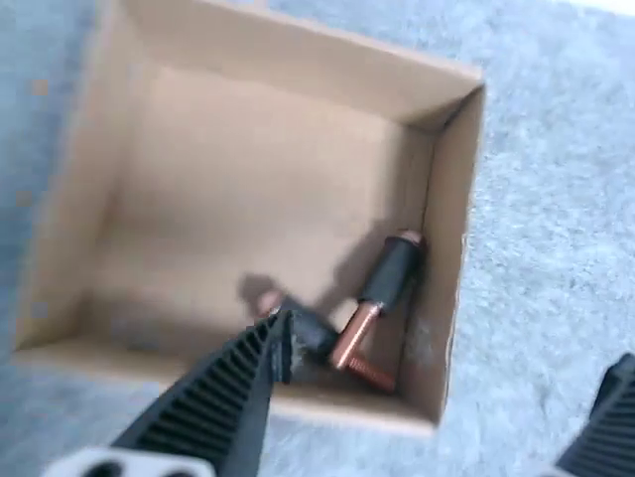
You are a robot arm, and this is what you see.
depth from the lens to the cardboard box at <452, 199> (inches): 7.8
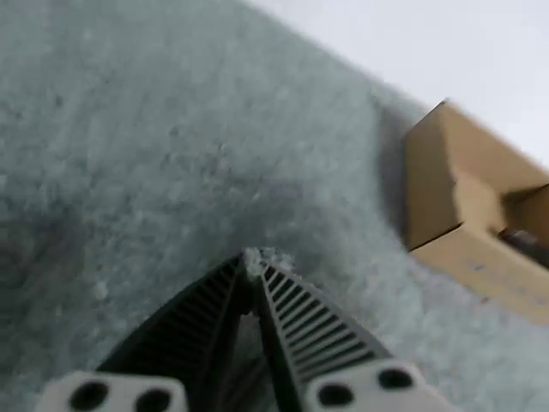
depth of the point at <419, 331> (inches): 10.0
